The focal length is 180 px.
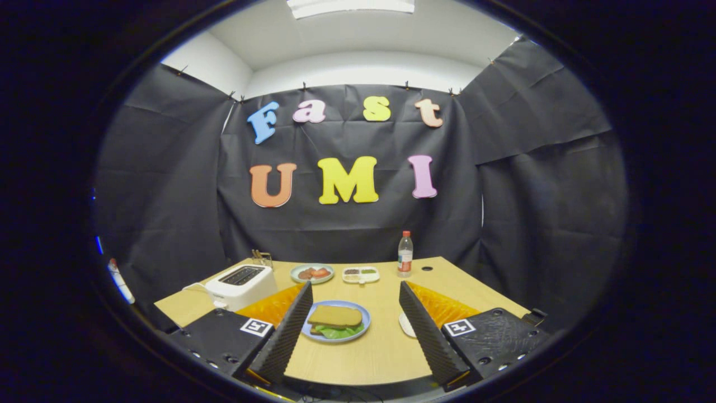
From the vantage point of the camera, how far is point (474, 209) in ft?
3.365

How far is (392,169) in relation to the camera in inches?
42.56

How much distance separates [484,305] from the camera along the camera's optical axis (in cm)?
38.9

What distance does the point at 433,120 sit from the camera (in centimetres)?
105.1

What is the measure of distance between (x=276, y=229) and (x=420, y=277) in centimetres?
86.7

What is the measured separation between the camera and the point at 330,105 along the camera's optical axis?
3.483 feet

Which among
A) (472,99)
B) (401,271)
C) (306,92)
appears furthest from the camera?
(306,92)

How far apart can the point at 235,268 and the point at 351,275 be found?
492mm

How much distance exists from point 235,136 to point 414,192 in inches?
53.22

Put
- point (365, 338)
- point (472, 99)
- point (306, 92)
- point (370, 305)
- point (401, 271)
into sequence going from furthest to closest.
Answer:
point (306, 92) → point (472, 99) → point (401, 271) → point (370, 305) → point (365, 338)

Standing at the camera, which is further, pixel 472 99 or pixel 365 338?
pixel 472 99

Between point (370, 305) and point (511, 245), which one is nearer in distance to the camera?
point (370, 305)

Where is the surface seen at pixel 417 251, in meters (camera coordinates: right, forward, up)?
(0.345, 1.085, -0.329)

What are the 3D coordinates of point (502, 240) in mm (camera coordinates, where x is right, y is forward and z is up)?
(829, 808, -233)

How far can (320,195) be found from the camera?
106.6cm

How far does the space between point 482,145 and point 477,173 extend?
22.4cm

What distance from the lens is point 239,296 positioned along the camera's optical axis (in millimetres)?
262

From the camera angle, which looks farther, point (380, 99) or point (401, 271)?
point (380, 99)

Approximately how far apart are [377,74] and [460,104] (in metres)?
0.714

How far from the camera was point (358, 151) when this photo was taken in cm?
107.4

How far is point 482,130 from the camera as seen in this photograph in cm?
88.0

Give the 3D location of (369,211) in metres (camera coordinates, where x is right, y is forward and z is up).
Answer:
(0.038, 1.075, -0.039)

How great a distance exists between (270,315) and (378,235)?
100.6cm
